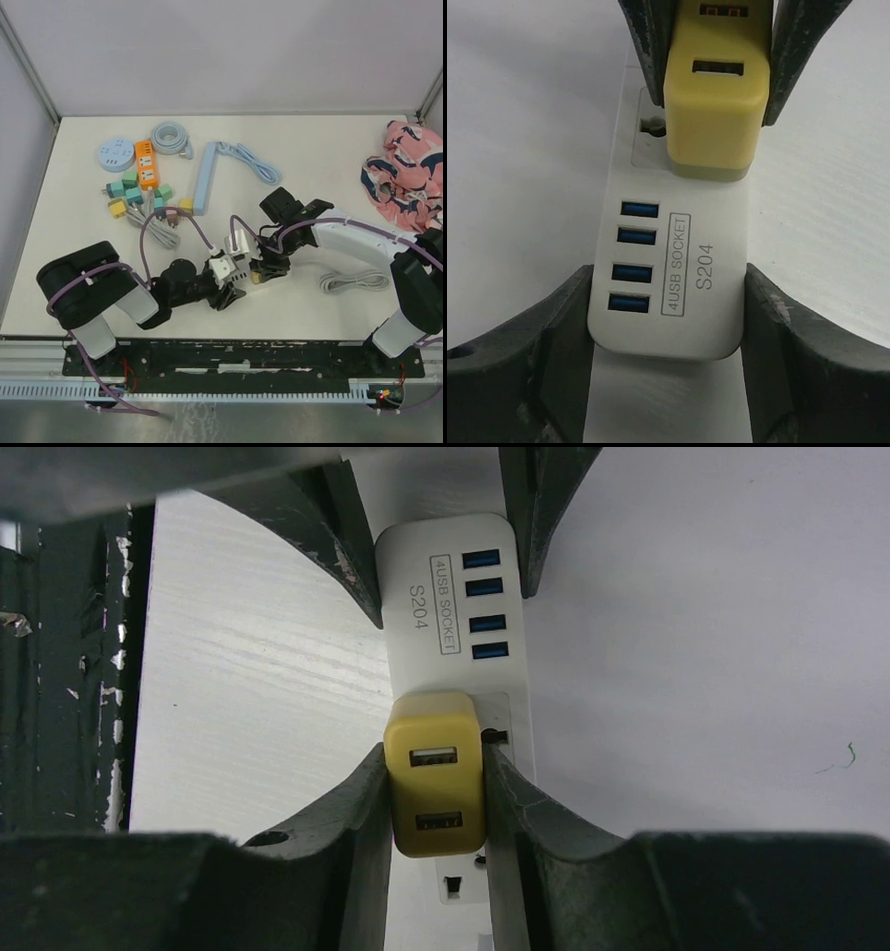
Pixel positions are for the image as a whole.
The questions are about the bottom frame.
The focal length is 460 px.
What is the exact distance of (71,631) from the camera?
0.649 feet

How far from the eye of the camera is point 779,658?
182 mm

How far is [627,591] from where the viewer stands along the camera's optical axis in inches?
7.07

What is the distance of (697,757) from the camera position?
0.193 meters

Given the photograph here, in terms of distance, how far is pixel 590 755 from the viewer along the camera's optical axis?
196mm

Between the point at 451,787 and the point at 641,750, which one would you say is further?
the point at 641,750

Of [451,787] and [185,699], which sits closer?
[451,787]

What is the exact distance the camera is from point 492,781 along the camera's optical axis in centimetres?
11.4

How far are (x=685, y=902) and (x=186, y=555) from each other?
0.700 ft

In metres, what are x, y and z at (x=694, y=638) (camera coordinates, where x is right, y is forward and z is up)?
(0.102, 0.182, 0.025)

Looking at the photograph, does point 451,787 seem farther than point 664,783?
No

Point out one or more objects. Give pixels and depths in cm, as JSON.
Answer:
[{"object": "plug", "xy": [433, 762], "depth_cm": 12.0}]

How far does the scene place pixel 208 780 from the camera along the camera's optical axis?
21.1 centimetres

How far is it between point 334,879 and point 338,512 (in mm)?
99

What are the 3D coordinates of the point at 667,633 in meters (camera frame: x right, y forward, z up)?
(0.091, 0.182, 0.027)

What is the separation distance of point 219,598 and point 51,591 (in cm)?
7.5

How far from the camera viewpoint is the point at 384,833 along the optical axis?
9.6 cm

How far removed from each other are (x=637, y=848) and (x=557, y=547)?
16.4cm
